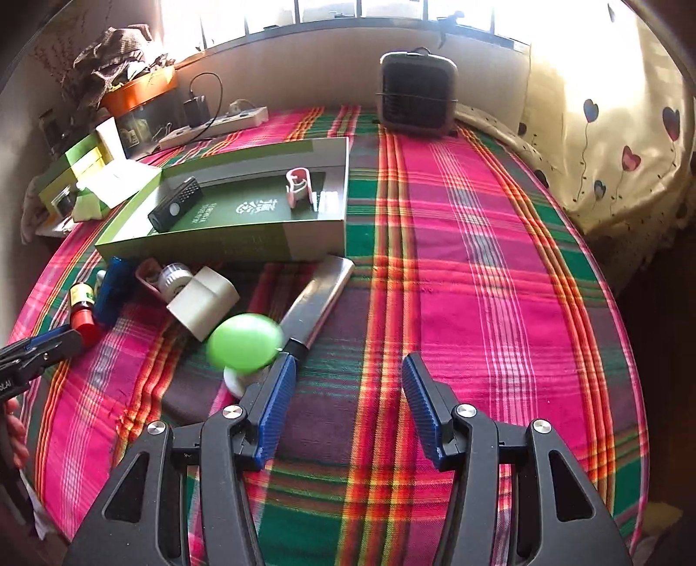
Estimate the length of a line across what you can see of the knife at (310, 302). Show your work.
Physical span ≈ 2.0 cm
Edge pixels: (298, 295), (329, 313)
Apparent span = √((329 - 298)² + (313 - 295)²) = 36 px
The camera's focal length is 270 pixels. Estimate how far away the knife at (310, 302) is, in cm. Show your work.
Distance from the camera = focal length · physical span / apparent span = 270 · 2.0 / 36 = 15.0 cm
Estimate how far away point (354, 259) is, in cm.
18.5
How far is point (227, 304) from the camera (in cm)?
15.6
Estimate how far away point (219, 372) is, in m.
0.137
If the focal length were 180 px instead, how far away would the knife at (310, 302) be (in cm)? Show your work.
Distance from the camera = focal length · physical span / apparent span = 180 · 2.0 / 36 = 10.0 cm
